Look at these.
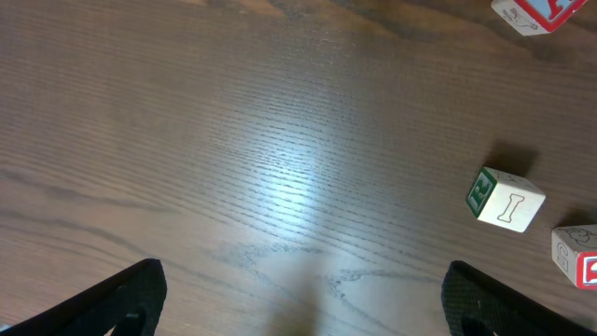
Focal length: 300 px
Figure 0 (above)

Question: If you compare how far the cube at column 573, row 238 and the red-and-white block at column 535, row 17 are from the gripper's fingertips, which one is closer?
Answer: The red-and-white block

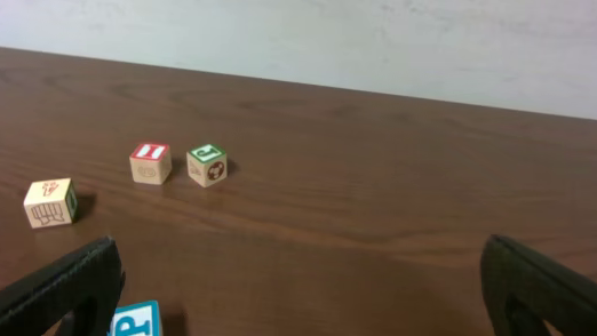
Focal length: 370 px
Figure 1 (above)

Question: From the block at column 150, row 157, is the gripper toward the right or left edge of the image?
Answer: Right

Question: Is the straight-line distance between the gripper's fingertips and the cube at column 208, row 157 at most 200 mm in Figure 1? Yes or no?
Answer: No

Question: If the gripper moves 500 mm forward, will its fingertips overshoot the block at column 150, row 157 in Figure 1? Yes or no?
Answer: Yes

